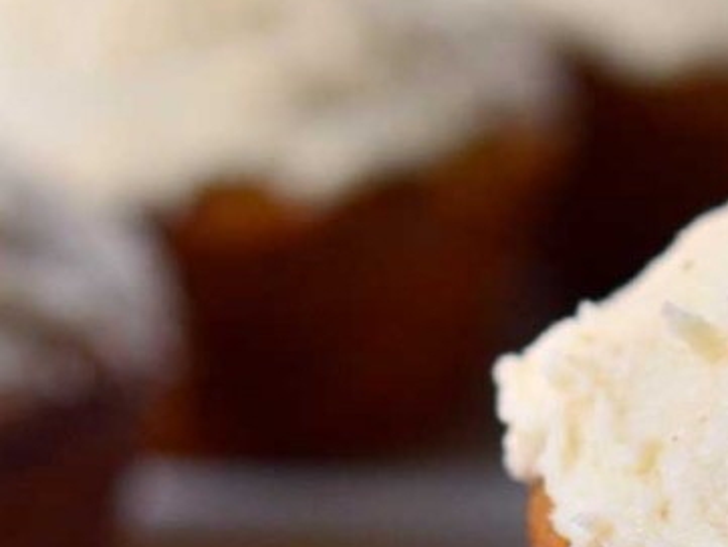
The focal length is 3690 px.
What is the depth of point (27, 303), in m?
0.349
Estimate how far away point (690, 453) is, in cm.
26.6
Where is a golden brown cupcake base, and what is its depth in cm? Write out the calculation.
Location: (347, 303)
Edges: (154, 424), (561, 158)
Size in pixels = √((561 − 154)² + (424 − 158)²) = 486 px
True size ≈ 5.5 cm
Depth = focal length × true size / size in pixels = 3690 × 5.5 / 486 = 41.8 cm
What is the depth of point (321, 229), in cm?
40.1
